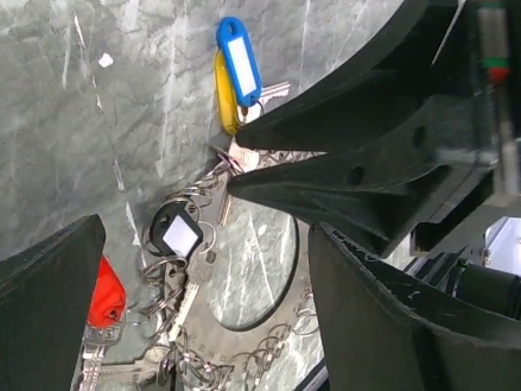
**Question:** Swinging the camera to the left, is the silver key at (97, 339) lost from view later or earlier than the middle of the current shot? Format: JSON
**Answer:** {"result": "later"}

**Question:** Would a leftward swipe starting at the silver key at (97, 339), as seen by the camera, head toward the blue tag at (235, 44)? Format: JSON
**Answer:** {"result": "no"}

